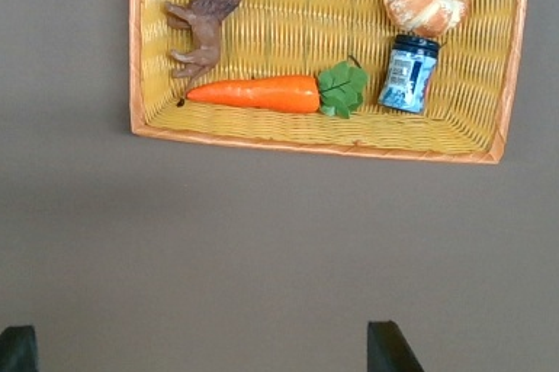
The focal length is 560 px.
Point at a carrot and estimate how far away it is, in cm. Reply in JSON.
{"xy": [333, 95], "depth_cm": 60.0}
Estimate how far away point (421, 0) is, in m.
0.58
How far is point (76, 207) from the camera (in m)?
0.64
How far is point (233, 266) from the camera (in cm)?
66.4
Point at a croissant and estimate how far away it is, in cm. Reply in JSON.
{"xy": [417, 2], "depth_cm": 57.7}
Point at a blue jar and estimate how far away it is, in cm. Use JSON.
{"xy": [414, 58], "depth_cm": 58.6}
